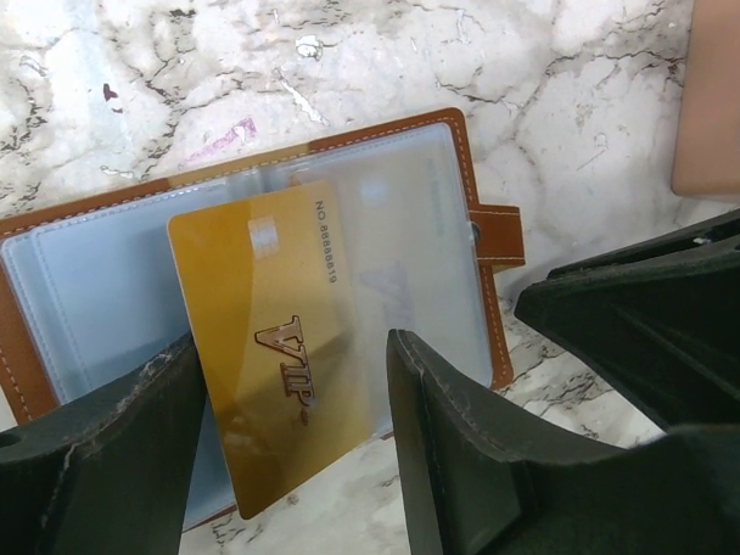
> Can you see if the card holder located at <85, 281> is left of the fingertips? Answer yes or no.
Yes.
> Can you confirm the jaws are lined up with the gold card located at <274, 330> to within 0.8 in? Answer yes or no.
Yes.
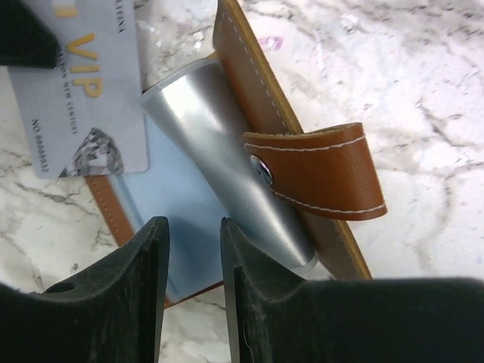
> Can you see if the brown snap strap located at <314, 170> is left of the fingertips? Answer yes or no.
No.
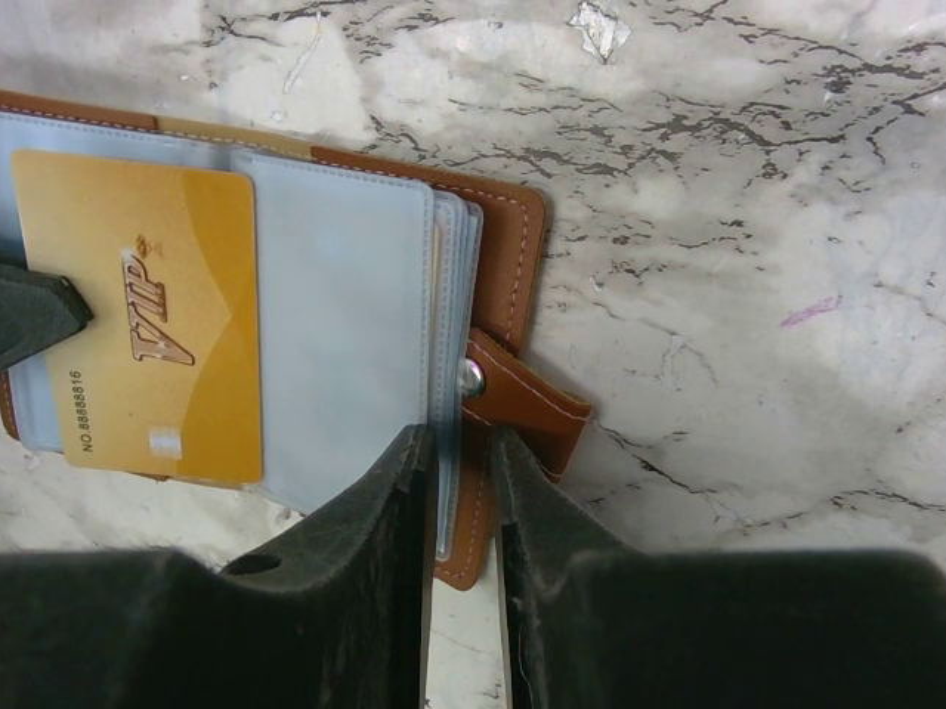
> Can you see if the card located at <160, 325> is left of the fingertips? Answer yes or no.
Yes.
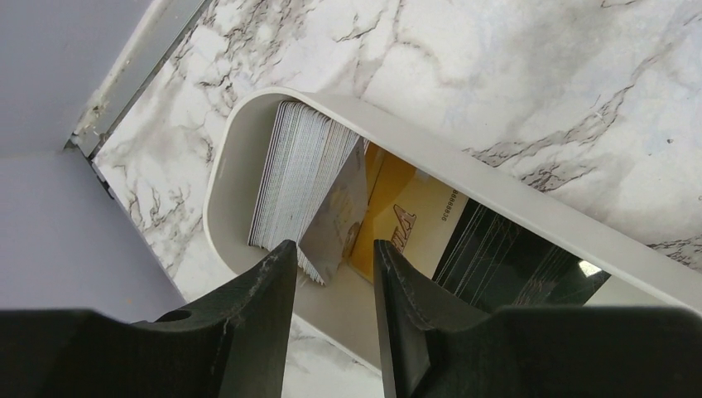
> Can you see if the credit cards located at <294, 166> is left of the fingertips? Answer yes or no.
Yes.
